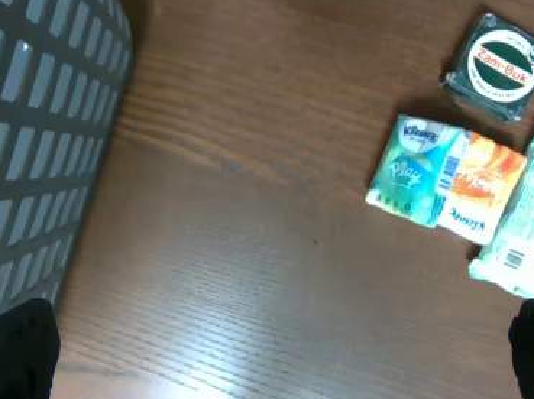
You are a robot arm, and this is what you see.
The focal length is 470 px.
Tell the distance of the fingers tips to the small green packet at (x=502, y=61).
About 333 mm.

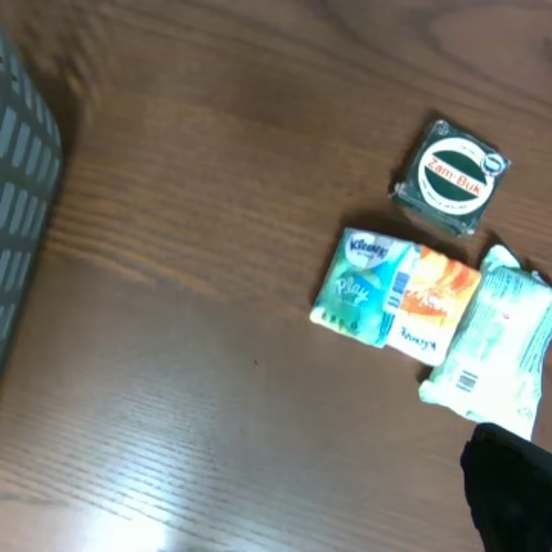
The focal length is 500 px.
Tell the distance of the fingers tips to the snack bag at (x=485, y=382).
About 317 mm.

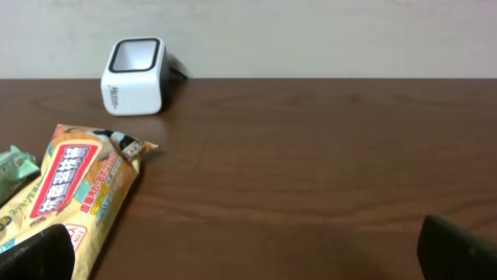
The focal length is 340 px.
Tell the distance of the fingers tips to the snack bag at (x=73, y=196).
About 256 mm.

